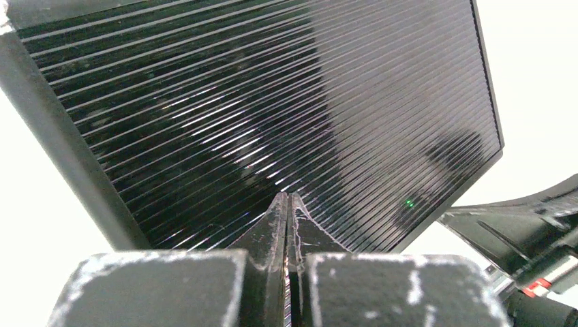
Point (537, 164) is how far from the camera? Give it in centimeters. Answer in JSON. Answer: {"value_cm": 45.5}
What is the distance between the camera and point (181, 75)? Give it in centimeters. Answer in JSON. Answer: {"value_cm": 12.9}
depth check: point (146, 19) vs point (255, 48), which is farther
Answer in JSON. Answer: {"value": "point (255, 48)"}
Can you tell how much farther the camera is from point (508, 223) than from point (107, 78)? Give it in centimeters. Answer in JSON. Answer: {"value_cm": 14.7}
